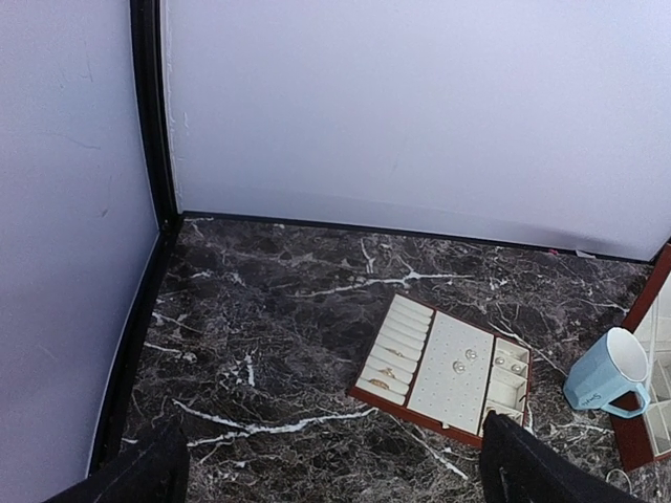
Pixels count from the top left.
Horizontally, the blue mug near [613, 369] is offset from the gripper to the right.
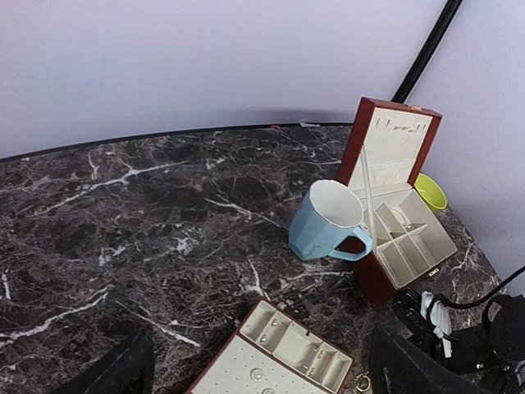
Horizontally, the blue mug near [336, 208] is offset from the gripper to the right.
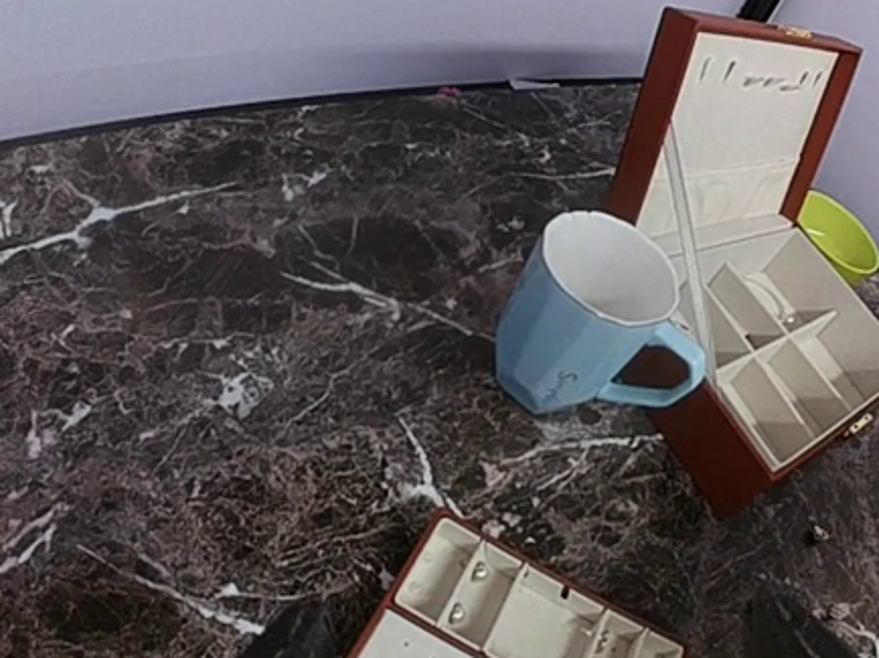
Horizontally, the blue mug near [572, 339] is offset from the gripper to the right.
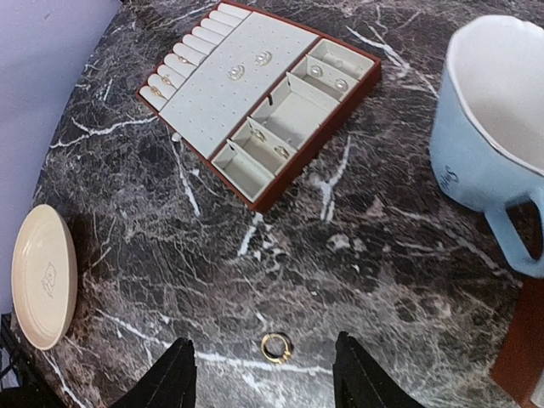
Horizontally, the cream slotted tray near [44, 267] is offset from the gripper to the left.
